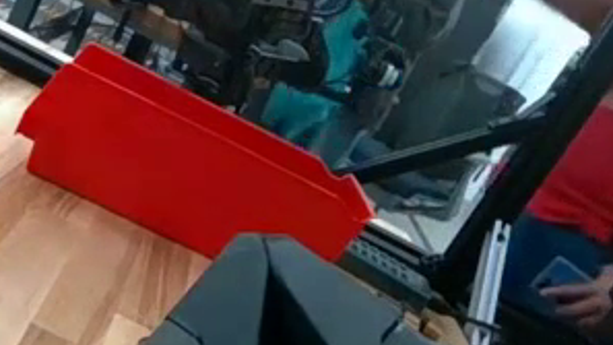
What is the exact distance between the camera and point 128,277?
475 millimetres

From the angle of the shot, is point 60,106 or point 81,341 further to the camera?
point 60,106

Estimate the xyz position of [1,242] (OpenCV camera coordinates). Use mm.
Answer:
(-204, 47, 424)

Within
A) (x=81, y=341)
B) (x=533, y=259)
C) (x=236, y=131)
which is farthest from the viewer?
(x=533, y=259)

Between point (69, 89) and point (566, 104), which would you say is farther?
point (566, 104)

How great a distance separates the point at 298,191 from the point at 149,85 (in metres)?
0.17

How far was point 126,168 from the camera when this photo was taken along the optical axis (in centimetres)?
53.6

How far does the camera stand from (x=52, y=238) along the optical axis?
18.27 inches

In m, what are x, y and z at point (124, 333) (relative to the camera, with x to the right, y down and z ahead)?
(-0.117, 0.103, 0.417)

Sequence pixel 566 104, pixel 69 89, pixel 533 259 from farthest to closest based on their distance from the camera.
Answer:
pixel 533 259 → pixel 566 104 → pixel 69 89

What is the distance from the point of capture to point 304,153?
64.2cm

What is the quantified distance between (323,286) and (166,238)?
19.59 inches

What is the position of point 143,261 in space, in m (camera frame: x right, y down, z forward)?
(-0.127, 0.069, 0.508)

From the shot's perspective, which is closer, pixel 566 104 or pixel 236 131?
pixel 236 131

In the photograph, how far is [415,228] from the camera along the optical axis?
95.6 cm

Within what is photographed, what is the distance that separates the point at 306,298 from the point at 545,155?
757 mm

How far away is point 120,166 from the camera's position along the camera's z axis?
1.752 ft

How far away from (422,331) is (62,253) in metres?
0.39

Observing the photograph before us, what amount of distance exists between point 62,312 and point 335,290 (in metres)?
0.36

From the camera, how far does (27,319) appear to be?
14.76 inches

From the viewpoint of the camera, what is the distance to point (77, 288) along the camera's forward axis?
430 mm

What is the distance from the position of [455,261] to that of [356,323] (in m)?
0.78

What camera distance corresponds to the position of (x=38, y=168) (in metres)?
0.53
